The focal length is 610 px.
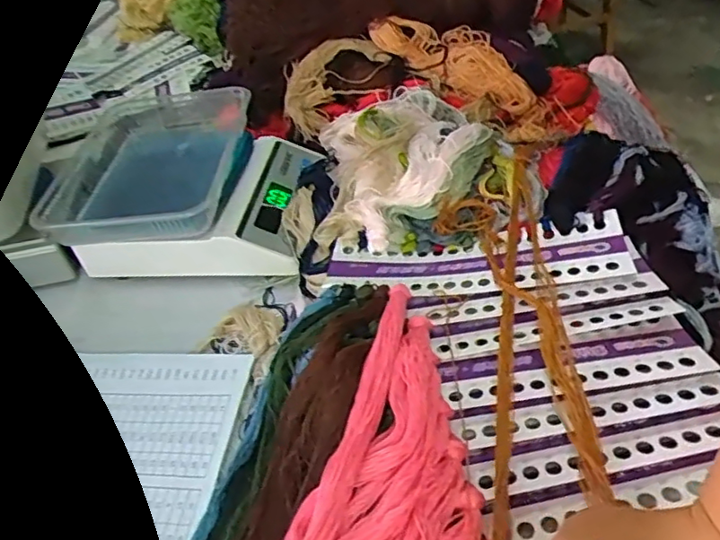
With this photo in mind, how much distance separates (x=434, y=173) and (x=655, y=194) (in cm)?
19.9

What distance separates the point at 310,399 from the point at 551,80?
55.4 cm

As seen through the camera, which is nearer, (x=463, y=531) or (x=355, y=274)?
(x=463, y=531)

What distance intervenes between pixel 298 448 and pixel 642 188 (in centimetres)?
37.4

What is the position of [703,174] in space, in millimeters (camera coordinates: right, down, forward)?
(859, -239, 1526)

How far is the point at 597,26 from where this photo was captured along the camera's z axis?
192.0cm

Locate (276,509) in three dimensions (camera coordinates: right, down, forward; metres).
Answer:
(-0.052, 0.150, 0.380)

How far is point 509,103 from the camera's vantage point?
720 mm

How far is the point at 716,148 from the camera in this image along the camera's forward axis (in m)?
1.597

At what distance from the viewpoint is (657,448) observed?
0.353 metres

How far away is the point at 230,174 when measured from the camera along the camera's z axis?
638mm

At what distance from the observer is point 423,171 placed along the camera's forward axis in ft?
1.858

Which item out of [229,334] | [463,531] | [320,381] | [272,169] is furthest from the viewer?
[272,169]

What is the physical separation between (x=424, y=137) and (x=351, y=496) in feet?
1.241

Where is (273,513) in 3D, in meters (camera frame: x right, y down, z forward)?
(-0.054, 0.151, 0.379)

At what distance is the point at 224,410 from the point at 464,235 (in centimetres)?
24.9

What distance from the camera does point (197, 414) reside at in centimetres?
49.7

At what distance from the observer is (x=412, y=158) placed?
580 millimetres

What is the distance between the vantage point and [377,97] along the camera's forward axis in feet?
2.344

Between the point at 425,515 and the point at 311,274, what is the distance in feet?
0.843

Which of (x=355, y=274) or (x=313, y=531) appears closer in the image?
(x=313, y=531)

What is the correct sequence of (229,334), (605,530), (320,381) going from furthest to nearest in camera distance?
(229,334)
(320,381)
(605,530)

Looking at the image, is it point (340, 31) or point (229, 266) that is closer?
point (229, 266)
